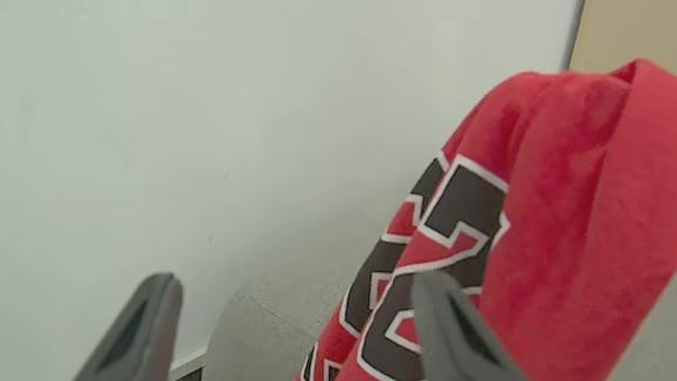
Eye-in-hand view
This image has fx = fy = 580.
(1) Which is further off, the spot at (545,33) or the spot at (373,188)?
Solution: That would be the spot at (545,33).
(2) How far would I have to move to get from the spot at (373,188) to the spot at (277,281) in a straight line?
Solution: About 0.569 m.
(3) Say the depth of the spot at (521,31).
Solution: 1.463 m or so.
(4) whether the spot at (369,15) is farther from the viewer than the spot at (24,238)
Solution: Yes.
